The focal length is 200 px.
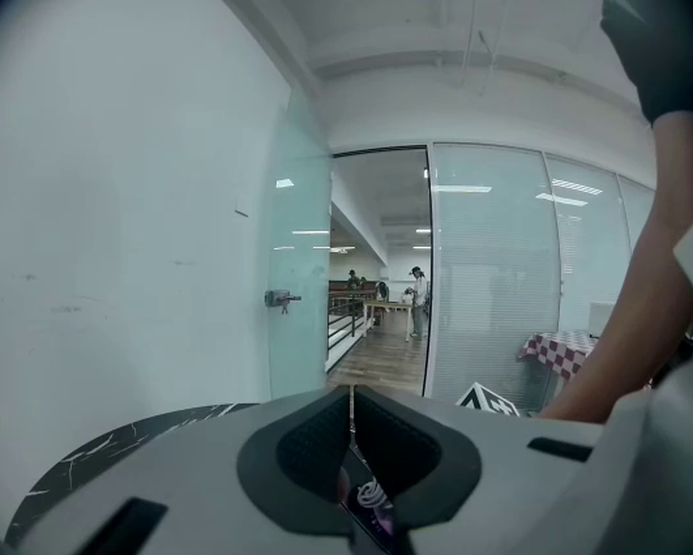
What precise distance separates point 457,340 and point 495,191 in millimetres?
1242

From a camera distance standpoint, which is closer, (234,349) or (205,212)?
(205,212)

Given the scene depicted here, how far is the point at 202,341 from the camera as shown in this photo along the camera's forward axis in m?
0.680

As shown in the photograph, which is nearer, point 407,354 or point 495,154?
point 495,154

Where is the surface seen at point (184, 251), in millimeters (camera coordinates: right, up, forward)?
(-608, 108, 626)

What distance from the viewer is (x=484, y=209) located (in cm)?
133.8

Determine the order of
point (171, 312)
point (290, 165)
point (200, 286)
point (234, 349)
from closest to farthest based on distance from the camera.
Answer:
1. point (171, 312)
2. point (200, 286)
3. point (234, 349)
4. point (290, 165)

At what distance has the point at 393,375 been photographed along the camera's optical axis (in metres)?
2.651

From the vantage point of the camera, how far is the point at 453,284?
1401 mm

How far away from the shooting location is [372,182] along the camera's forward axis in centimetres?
214.7

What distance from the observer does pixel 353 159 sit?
5.990 ft

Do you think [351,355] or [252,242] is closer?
[252,242]

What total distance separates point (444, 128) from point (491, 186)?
0.628 meters

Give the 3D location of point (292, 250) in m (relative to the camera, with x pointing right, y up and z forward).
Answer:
(-0.356, 0.185, 1.292)

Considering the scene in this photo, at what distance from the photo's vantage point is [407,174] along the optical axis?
1.909 m

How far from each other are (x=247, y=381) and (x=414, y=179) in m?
2.298

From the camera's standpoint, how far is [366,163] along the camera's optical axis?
186.3cm

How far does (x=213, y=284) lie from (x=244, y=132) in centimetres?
77.1

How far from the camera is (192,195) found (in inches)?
25.01

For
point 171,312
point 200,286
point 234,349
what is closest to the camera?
point 171,312

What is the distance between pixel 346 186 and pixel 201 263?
1.839m

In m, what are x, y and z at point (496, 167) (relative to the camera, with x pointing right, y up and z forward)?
(1.223, 0.932, 1.291)

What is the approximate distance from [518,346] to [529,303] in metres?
0.356
